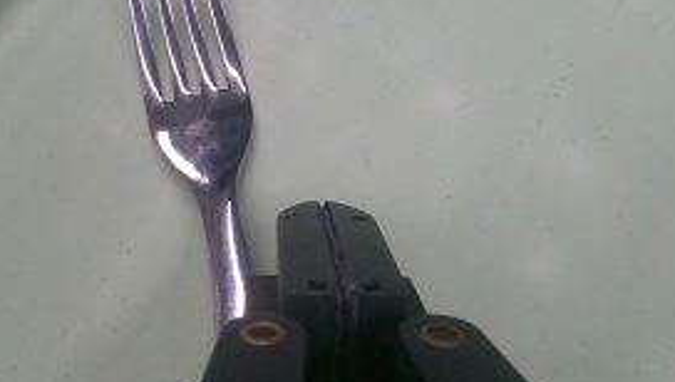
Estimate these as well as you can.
Depth reading at the metal fork at pixel [199, 132] (m)? Just the number.
=> 0.124
Is the pale green tray at pixel [507, 80] in excess of 0.3 metres from the lens? Return a boolean.
=> false
Tell me how far into the scene pixel [509, 194] sits, measured from the camera. [m] Just the number.
=> 0.127
How far into the scene is pixel [465, 271], counting from the camera (m)? Just the number.
=> 0.120
Let me know the depth of pixel [169, 95]. [m] Just the number.
=> 0.127
At what distance from the camera does pixel [308, 127] appear (m)? Just the number.
=> 0.128
distance camera pixel [524, 169]
[m] Just the number.
=> 0.130
From the camera, how far is pixel [601, 150] (m)? Just the number.
=> 0.133
